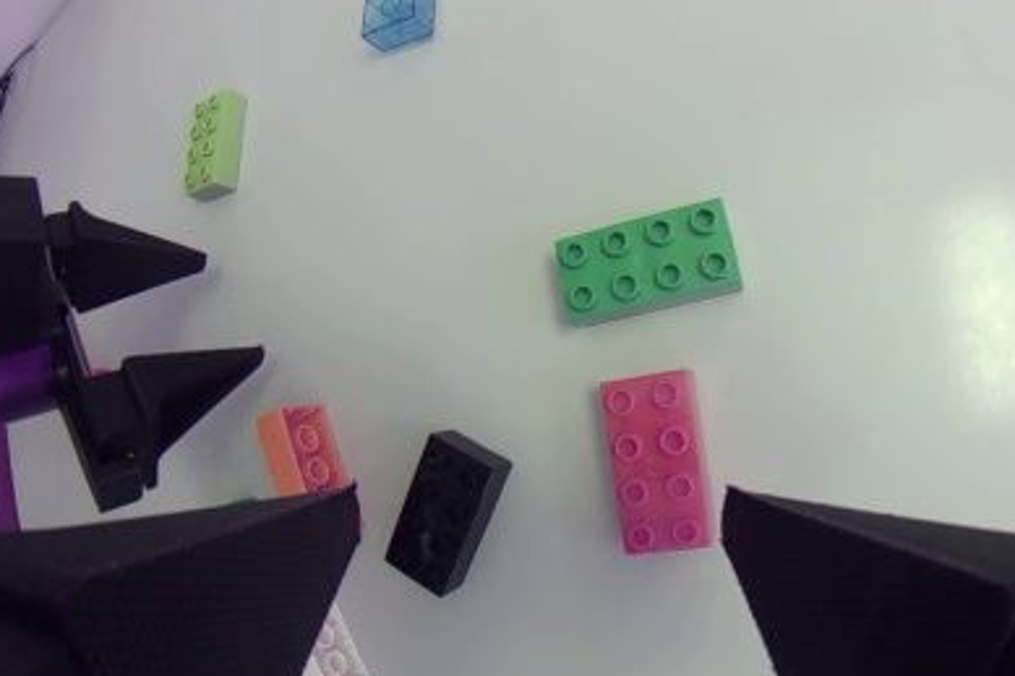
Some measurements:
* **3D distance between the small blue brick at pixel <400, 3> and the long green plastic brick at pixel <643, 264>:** 18 cm
